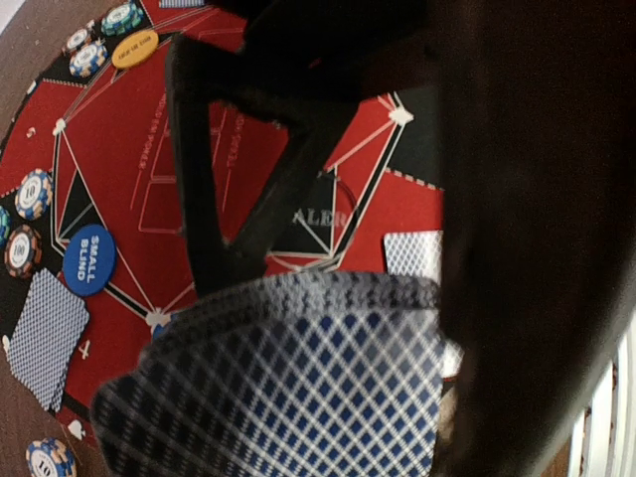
Pixel (121,371) lies at roughly 171mm from the camera.
In the depth comparison of pixel (243,22) and pixel (89,291), the closer one is pixel (89,291).
The camera is separated from pixel (66,318) by 177mm.
Pixel (142,224) appears at a camera distance of 194mm.
The distance between the lens and pixel (296,126) is 106mm.
